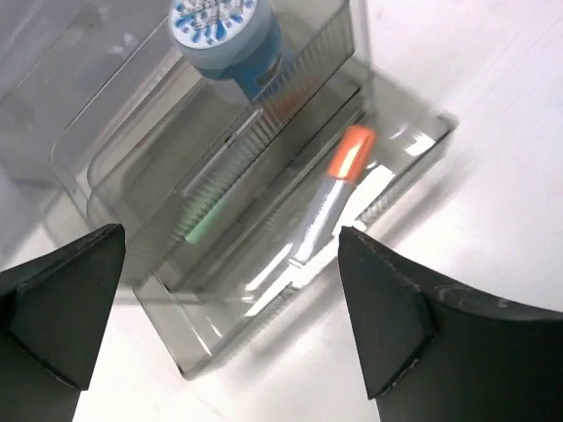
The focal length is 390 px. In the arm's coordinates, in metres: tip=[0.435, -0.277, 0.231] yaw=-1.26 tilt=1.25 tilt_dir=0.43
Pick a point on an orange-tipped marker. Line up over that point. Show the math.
Orange-tipped marker: at (333, 192)
Where the gripper would land: (319, 286)
Error right in the picture ≈ 0.027 m
Error up in the picture ≈ 0.058 m
Picture right, in the arm's axes = (cos(yaw), sin(yaw)) = (cos(-1.26), sin(-1.26)) = (0.306, -0.952)
Picture up, in the arm's axes = (-sin(yaw), cos(yaw)) = (0.952, 0.306)
Move = error right × picture right + error up × picture up = 0.027 × (0.306, -0.952) + 0.058 × (0.952, 0.306) = (0.063, -0.008) m
New position = tip + move = (0.435, -0.277) + (0.063, -0.008) = (0.498, -0.285) m
Length of the move = √(0.063² + (-0.008)²) = 0.064 m
Lined up to begin with (within 0.02 m)? 0.064 ≥ 0.02, so no
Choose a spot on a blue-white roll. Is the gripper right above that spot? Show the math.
Blue-white roll: at (222, 12)
Where the gripper would land: (319, 286)
Error right in the picture ≈ -0.016 m
Error up in the picture ≈ 0.139 m
Picture right, in the arm's axes = (cos(yaw), sin(yaw)) = (cos(-1.26), sin(-1.26)) = (0.306, -0.952)
Picture up, in the arm's axes = (-sin(yaw), cos(yaw)) = (0.952, 0.306)
Move = error right × picture right + error up × picture up = -0.016 × (0.306, -0.952) + 0.139 × (0.952, 0.306) = (0.127, 0.058) m
New position = tip + move = (0.435, -0.277) + (0.127, 0.058) = (0.562, -0.219) m
Length of the move = √(0.127² + 0.058²) = 0.140 m
Lined up (within 0.02 m)? 0.140 ≥ 0.02, so no
